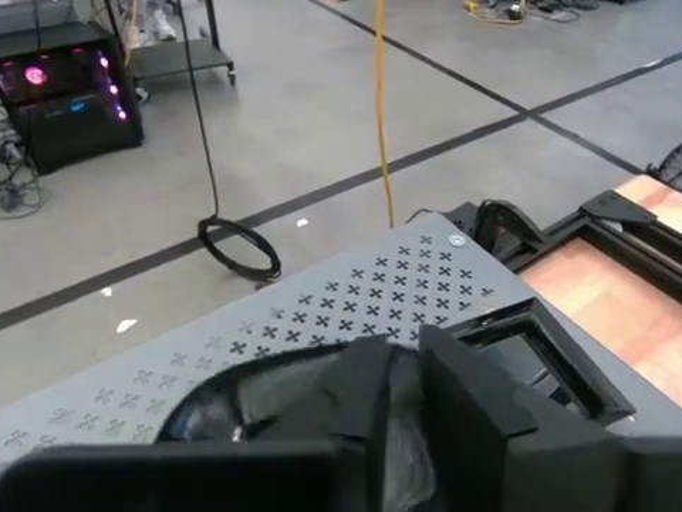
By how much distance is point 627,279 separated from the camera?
1.485 feet

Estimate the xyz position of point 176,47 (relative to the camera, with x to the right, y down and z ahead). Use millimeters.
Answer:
(-931, -1184, 2640)

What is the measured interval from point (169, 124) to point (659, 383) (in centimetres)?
237.0

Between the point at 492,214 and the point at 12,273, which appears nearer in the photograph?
the point at 492,214

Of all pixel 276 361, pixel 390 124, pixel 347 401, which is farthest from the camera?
pixel 390 124

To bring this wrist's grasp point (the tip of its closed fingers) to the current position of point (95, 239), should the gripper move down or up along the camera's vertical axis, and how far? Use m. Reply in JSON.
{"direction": "up", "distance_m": 0.080}

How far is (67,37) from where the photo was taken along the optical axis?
1.842 metres

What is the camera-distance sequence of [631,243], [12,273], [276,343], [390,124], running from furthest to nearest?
[390,124]
[12,273]
[631,243]
[276,343]

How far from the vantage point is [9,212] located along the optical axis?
1821mm

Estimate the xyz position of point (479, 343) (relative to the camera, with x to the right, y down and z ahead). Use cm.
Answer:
(6.4, 4.0, 20.9)

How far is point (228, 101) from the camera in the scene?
250.6cm

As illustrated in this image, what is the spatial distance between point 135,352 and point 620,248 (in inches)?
18.33

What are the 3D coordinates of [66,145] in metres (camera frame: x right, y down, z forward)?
(-1.181, -0.474, 2.004)

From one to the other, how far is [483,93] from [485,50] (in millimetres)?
644

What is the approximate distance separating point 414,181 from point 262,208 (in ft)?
2.190

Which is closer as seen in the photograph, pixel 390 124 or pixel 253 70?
pixel 390 124

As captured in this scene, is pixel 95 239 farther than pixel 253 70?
No

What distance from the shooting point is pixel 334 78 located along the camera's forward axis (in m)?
2.734

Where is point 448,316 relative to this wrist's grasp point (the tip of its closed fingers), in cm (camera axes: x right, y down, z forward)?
(4.0, 1.0, 11.7)

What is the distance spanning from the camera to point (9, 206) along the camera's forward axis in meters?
1.842

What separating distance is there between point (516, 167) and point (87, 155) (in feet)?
6.376

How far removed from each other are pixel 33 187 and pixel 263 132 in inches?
39.95

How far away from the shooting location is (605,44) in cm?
321.3

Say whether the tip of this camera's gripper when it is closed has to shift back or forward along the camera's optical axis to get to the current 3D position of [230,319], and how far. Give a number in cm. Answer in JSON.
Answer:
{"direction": "forward", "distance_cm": 11.4}

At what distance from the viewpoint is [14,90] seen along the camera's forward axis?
180.9 cm

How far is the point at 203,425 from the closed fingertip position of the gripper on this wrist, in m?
0.085

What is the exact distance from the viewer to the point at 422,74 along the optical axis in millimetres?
2792
